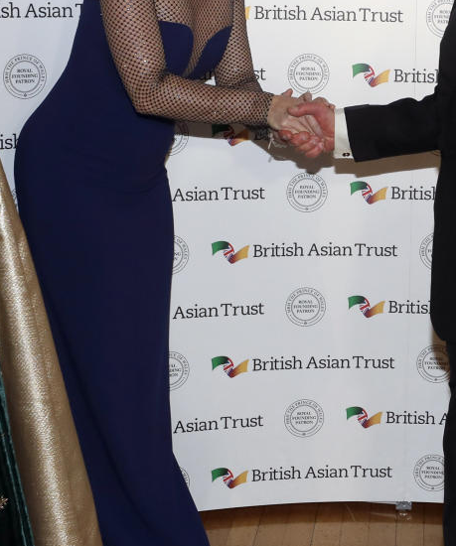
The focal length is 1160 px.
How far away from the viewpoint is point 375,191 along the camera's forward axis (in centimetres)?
371

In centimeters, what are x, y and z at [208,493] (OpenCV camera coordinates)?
(-7, 72, 385)

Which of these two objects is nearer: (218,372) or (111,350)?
(111,350)

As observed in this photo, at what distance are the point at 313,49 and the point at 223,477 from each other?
1.42 metres

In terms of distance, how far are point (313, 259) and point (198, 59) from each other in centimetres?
87

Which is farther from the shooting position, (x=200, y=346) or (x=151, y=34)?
(x=200, y=346)

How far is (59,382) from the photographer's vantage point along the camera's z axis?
9.12 feet

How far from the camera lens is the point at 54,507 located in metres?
2.78

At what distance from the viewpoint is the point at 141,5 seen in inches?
116

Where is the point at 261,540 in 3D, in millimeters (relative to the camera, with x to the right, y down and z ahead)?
(105, 837, 3706)

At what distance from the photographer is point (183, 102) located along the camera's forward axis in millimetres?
3014

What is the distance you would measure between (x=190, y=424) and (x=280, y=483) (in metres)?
0.38

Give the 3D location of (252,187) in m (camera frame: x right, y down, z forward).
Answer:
(0.08, -0.27, 3.68)

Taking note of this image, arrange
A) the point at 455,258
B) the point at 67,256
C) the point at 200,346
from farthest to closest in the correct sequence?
1. the point at 200,346
2. the point at 67,256
3. the point at 455,258

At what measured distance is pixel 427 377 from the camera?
3.83 meters

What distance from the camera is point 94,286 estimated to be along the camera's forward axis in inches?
123

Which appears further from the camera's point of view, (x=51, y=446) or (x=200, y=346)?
(x=200, y=346)

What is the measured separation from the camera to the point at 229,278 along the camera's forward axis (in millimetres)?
3723

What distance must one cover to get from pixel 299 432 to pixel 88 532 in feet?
3.87

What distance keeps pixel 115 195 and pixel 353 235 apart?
961 mm

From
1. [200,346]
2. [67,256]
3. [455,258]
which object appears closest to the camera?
[455,258]

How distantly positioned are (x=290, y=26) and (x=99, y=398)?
1295 millimetres

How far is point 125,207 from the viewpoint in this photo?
3121 millimetres
